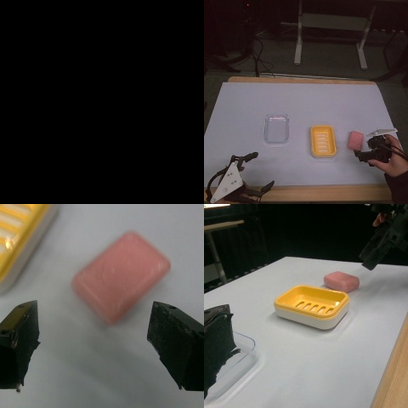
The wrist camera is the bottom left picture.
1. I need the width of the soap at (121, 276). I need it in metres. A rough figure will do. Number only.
0.05
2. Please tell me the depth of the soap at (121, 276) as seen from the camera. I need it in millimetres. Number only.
152
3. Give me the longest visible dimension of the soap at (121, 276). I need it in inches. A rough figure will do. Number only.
3
